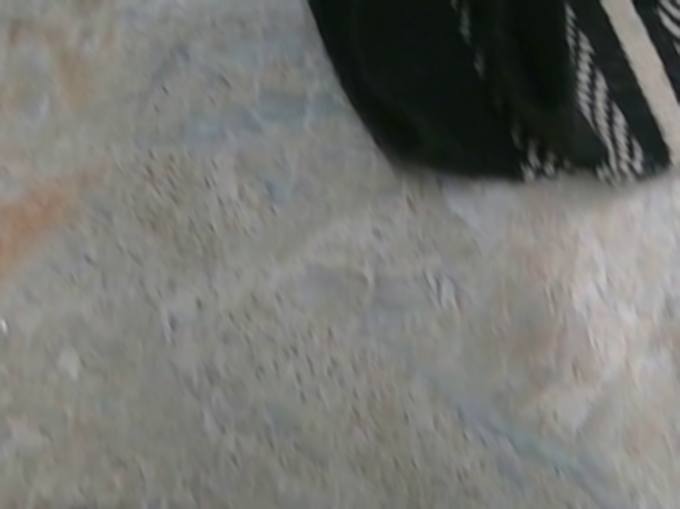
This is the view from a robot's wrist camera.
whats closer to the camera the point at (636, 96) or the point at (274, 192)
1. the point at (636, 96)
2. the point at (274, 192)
2

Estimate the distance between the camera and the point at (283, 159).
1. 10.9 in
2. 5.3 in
2

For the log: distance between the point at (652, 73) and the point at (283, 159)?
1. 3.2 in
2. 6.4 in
1

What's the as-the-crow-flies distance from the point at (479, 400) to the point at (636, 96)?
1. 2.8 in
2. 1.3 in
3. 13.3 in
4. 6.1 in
1

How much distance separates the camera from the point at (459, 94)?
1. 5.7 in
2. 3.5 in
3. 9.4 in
1

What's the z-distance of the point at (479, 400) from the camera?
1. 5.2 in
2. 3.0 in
1

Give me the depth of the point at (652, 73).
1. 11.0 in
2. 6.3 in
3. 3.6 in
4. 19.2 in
2

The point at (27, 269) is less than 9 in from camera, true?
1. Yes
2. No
1

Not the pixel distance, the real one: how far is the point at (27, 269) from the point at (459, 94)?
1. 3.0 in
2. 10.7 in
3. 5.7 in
1

